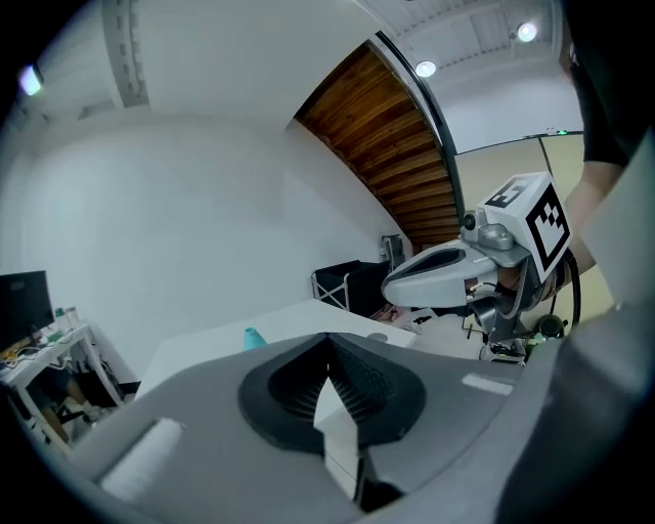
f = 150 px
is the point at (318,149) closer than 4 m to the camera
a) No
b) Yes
b
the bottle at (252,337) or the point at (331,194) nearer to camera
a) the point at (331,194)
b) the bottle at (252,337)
b
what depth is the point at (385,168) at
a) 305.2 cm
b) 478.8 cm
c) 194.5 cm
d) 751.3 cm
c
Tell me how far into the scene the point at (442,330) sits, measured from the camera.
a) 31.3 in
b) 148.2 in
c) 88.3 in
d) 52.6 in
d
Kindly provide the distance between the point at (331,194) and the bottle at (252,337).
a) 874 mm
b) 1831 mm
b
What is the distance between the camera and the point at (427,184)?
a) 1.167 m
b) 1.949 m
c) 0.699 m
b
